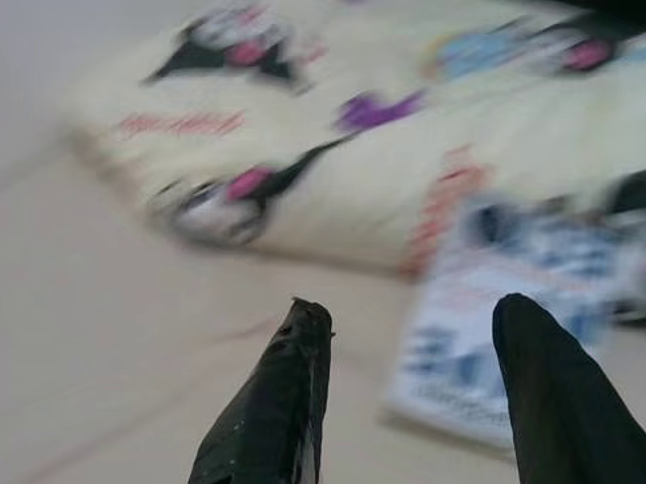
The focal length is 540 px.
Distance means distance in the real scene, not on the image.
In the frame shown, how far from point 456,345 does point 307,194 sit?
0.200 meters

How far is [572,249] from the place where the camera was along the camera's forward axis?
44.7cm

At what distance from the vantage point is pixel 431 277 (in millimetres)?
460

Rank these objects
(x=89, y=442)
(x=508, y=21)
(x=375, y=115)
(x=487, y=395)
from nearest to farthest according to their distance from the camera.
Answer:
(x=487, y=395), (x=89, y=442), (x=375, y=115), (x=508, y=21)

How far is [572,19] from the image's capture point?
2.578ft

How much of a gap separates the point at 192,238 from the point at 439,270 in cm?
29.8

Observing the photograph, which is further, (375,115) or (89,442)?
(375,115)

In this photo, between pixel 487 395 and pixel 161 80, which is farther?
pixel 161 80

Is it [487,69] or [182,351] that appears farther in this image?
[487,69]

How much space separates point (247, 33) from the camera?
823 mm

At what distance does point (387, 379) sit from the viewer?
0.456m

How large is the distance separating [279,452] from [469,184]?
17.67 inches

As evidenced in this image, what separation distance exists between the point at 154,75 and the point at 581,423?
2.584ft

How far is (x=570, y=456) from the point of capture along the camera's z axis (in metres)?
0.065

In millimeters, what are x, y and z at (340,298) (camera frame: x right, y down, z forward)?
(18, 55, 530)

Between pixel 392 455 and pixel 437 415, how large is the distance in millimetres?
46

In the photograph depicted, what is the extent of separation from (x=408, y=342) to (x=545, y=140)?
22.1cm

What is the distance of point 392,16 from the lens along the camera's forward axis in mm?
861

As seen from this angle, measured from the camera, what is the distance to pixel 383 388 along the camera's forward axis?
45.0 centimetres

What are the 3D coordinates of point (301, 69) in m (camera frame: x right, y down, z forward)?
(-0.030, -0.241, 0.782)

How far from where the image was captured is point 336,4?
89.0 centimetres

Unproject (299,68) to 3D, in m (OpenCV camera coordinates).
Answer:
(-0.032, -0.244, 0.784)

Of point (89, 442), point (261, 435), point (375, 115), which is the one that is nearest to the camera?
point (261, 435)
